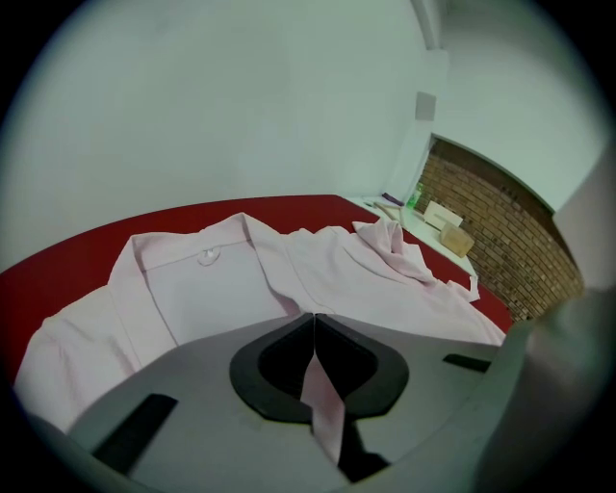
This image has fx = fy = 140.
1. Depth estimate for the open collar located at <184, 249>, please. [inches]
5.8 in
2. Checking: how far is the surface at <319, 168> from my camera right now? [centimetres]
45.6 cm
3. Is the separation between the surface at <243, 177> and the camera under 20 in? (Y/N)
Y
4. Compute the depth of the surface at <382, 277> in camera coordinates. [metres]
0.206 m
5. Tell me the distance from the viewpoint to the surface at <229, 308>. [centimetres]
11.9 cm
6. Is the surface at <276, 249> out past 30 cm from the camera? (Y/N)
N
